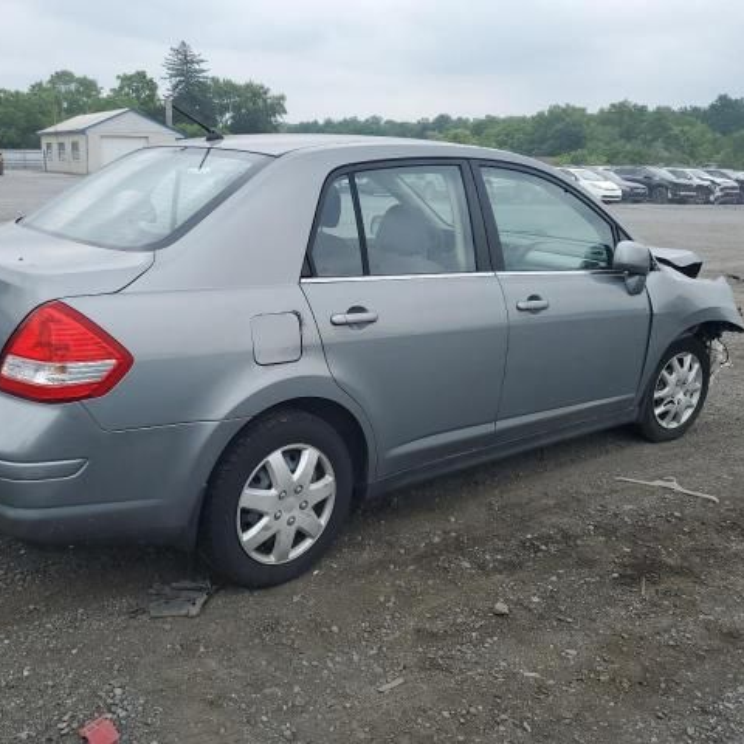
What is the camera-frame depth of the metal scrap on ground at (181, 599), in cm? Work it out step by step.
Edges: (150, 595), (213, 593)
True size parallel to the image plane ~ 23.4 cm
Apparent size = sqrt((213 - 150)**2 + (595 - 593)**2) = 63 px
Focal length ~ 850 px
Depth = focal length * true size / apparent size = 850 * 23.4 / 63 = 315.7 cm
